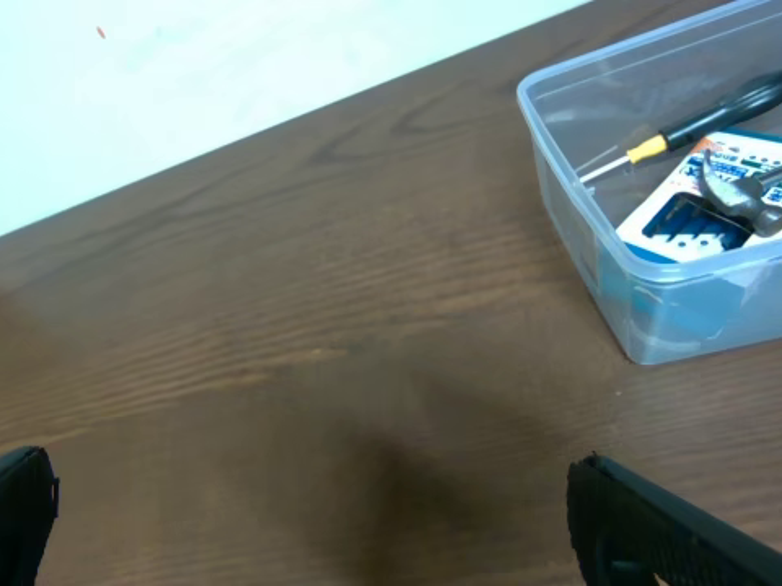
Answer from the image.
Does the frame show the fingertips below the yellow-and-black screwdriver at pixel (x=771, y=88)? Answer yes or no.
Yes.
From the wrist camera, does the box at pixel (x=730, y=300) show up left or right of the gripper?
To line up with the box at pixel (x=730, y=300), the gripper must shift right.
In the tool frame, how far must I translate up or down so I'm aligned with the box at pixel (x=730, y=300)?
The up/down offset of the box at pixel (x=730, y=300) from the tool axis, in the gripper's frame, is 3.9cm down.
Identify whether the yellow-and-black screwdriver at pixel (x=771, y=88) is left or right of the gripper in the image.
From the hand's current position, the yellow-and-black screwdriver at pixel (x=771, y=88) is to the right.
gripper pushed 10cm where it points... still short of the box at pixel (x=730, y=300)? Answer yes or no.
yes
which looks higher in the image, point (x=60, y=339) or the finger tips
In the image, point (x=60, y=339) appears higher than the finger tips.
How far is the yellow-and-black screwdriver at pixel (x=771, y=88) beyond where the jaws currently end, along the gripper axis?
Projected onto the approach axis, the distance from the fingertips to the yellow-and-black screwdriver at pixel (x=771, y=88) comes to 28.9cm.
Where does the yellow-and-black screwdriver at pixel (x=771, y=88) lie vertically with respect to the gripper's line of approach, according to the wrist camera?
Looking through the wrist camera, the vertical separation between the gripper's forward line and the yellow-and-black screwdriver at pixel (x=771, y=88) is 4.3cm up.
